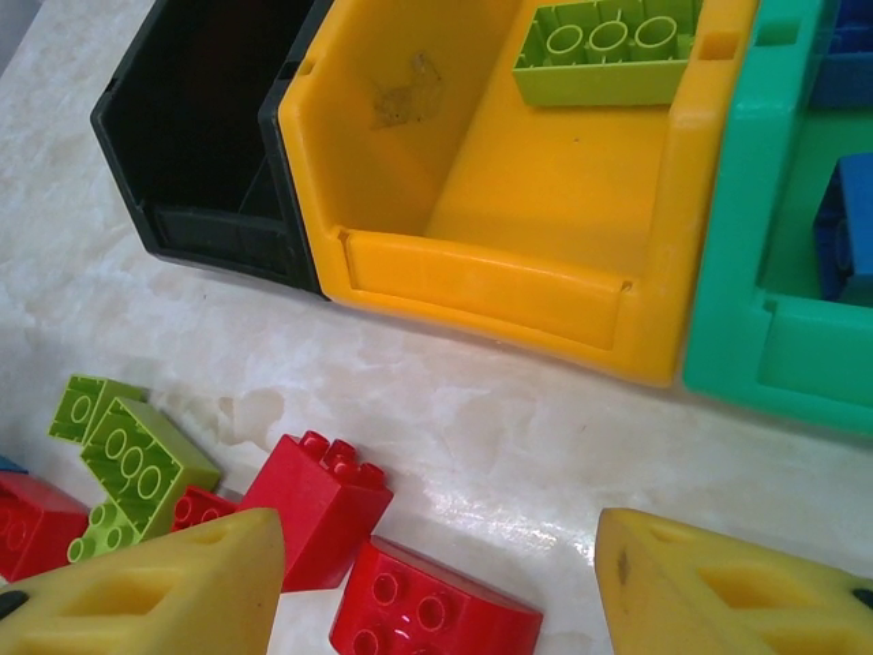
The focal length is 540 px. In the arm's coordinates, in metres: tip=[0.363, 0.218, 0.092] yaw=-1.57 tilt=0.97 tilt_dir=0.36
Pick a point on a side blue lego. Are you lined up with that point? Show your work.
Side blue lego: at (843, 221)
Where the gripper would land, going straight down: (562, 553)
Gap right in the picture ≈ 0.084 m
Gap up in the picture ≈ 0.071 m
Picture right, in the arm's axes = (cos(yaw), sin(yaw)) = (cos(-1.57), sin(-1.57)) = (0.001, -1.000)
Picture up, in the arm's axes = (-sin(yaw), cos(yaw)) = (1.000, 0.001)
Move = gap right * picture right + gap up * picture up = 0.084 * (0.001, -1.000) + 0.071 * (1.000, 0.001) = (0.071, -0.084) m
Goal = tip + move = (0.363, 0.218) + (0.071, -0.084) = (0.434, 0.134) m
Length of the move = sqrt(0.071^2 + (-0.084)^2) = 0.110 m
Lined up (within 0.02 m)? 0.110 >= 0.02, so no
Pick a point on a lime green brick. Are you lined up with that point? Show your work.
Lime green brick: at (141, 457)
Where the gripper would land, going straight down: (562, 553)
Gap right in the picture ≈ -0.172 m
Gap up in the picture ≈ 0.040 m
Picture right, in the arm's axes = (cos(yaw), sin(yaw)) = (cos(-1.57), sin(-1.57)) = (0.001, -1.000)
Picture up, in the arm's axes = (-sin(yaw), cos(yaw)) = (1.000, 0.001)
Move = gap right * picture right + gap up * picture up = -0.172 * (0.001, -1.000) + 0.040 * (1.000, 0.001) = (0.040, 0.172) m
Goal = tip + move = (0.363, 0.218) + (0.040, 0.172) = (0.403, 0.390) m
Length of the move = sqrt(0.040^2 + 0.172^2) = 0.177 m
Lined up (within 0.02 m)? 0.177 >= 0.02, so no
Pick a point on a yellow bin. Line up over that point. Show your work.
Yellow bin: at (474, 210)
Where the gripper would land, going straight down: (562, 553)
Gap right in the picture ≈ -0.020 m
Gap up in the picture ≈ 0.126 m
Picture right, in the arm's axes = (cos(yaw), sin(yaw)) = (cos(-1.57), sin(-1.57)) = (0.001, -1.000)
Picture up, in the arm's axes = (-sin(yaw), cos(yaw)) = (1.000, 0.001)
Move = gap right * picture right + gap up * picture up = -0.020 * (0.001, -1.000) + 0.126 * (1.000, 0.001) = (0.126, 0.020) m
Goal = tip + move = (0.363, 0.218) + (0.126, 0.020) = (0.489, 0.238) m
Length of the move = sqrt(0.126^2 + 0.020^2) = 0.128 m
Lined up already (within 0.02 m)? 0.128 >= 0.02, so no
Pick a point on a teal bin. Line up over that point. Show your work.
Teal bin: at (774, 348)
Where the gripper would land, going straight down: (562, 553)
Gap right in the picture ≈ 0.062 m
Gap up in the picture ≈ 0.038 m
Picture right, in the arm's axes = (cos(yaw), sin(yaw)) = (cos(-1.57), sin(-1.57)) = (0.001, -1.000)
Picture up, in the arm's axes = (-sin(yaw), cos(yaw)) = (1.000, 0.001)
Move = gap right * picture right + gap up * picture up = 0.062 * (0.001, -1.000) + 0.038 * (1.000, 0.001) = (0.038, -0.062) m
Goal = tip + move = (0.363, 0.218) + (0.038, -0.062) = (0.401, 0.156) m
Length of the move = sqrt(0.038^2 + (-0.062)^2) = 0.073 m
Lined up already (within 0.02 m)? 0.073 >= 0.02, so no
